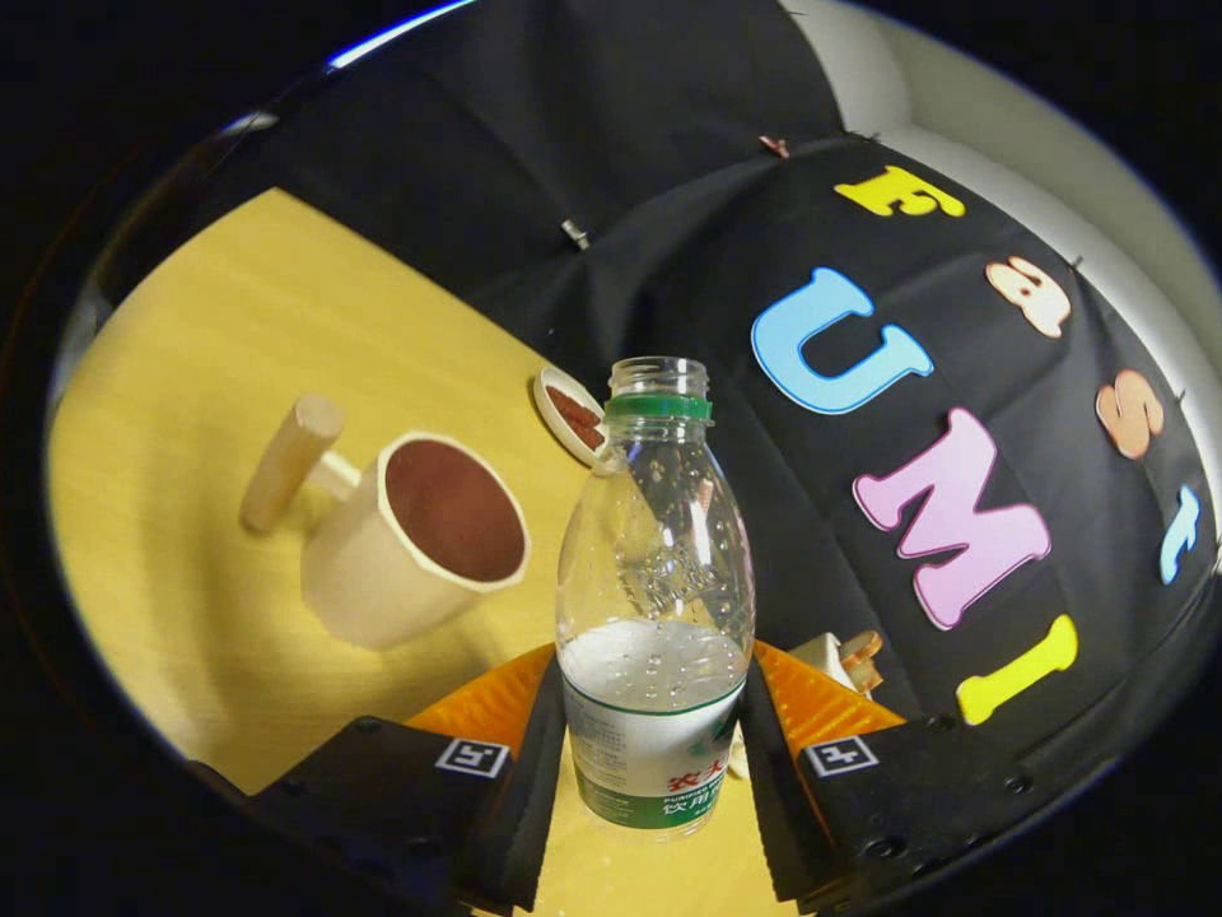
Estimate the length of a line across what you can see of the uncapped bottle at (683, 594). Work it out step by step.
Physical size ≈ 5.4 cm
Opposite edges: (555, 591), (754, 597)
Size in the image = √((754 - 555)² + (597 - 591)²) = 199 px
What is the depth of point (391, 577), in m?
0.122
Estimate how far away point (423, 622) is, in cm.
13.9
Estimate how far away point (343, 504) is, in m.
0.127
